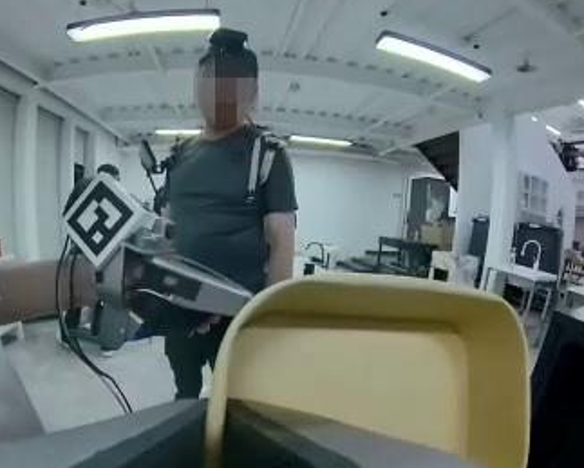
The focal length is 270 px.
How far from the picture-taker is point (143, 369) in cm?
171.9

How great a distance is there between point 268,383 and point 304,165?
512.3 cm

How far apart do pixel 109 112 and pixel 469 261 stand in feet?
18.691

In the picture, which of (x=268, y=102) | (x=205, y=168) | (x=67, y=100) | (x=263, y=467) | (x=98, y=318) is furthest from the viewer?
(x=268, y=102)

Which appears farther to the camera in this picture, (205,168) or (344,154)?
(344,154)

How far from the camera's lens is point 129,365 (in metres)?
1.714

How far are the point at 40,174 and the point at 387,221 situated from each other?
5.836 meters

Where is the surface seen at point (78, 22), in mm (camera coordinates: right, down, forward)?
(-1481, -1691, 1415)

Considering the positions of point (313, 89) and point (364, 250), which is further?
point (364, 250)

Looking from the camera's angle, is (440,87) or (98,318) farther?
(440,87)

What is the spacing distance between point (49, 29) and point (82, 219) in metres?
3.075

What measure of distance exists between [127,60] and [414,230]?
497.8cm

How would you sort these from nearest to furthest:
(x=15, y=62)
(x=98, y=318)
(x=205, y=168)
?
1. (x=98, y=318)
2. (x=205, y=168)
3. (x=15, y=62)

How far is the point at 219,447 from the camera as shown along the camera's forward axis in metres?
0.084

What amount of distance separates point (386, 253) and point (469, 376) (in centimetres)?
531.2

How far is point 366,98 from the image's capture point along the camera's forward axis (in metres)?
3.846

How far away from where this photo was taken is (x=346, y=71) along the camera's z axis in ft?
10.017

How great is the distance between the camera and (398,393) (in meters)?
0.143

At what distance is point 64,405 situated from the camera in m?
1.111

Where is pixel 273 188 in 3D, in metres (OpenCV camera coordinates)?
(-0.048, -0.127, 0.773)

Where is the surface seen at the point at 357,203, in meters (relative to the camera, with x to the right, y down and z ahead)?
(1.233, -0.580, 5.296)

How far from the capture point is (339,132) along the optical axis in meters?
4.737

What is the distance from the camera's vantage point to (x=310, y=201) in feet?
16.856
